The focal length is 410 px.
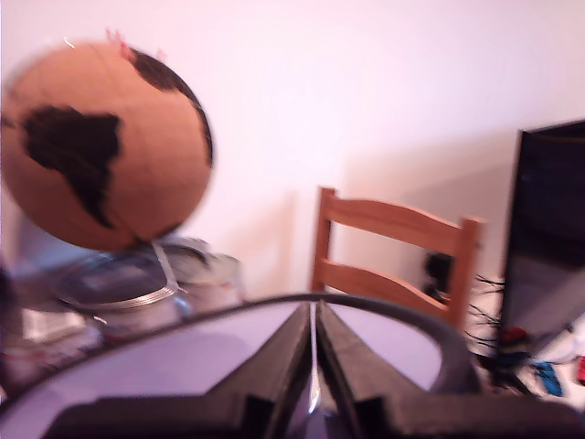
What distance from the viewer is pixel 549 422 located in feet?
0.168

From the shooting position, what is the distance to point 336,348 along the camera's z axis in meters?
0.097

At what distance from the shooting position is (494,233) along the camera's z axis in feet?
4.551

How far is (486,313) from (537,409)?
4.465 feet

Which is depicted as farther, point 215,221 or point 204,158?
point 215,221

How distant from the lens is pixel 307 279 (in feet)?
3.165

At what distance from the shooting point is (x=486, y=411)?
0.176 feet

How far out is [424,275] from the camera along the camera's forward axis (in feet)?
4.025

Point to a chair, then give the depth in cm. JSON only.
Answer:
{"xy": [388, 248], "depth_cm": 109.6}

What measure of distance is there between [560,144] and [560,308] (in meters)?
0.461

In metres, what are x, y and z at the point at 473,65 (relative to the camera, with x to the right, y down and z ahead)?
(0.457, -0.394, 1.073)

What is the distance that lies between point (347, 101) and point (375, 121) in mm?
96

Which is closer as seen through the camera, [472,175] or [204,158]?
[204,158]

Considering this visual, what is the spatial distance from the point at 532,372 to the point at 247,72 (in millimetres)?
939

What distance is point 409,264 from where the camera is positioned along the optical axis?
116.7 cm

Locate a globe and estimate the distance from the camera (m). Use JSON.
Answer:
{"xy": [105, 147], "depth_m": 0.428}

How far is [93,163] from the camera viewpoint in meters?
0.426

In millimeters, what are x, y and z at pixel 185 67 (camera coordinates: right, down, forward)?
(-179, -245, 674)

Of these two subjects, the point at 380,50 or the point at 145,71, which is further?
the point at 380,50
